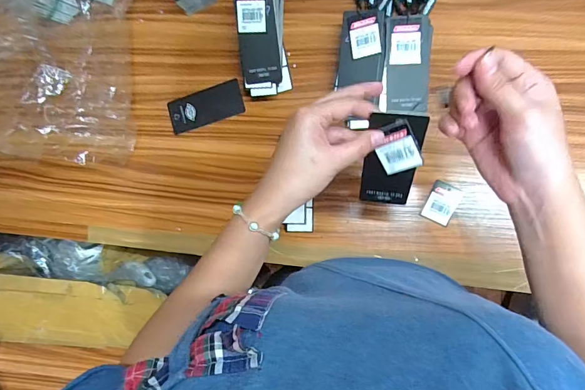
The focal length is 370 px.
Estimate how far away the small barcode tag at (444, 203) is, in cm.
47.0
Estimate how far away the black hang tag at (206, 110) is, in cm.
51.5
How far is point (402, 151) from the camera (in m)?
0.33
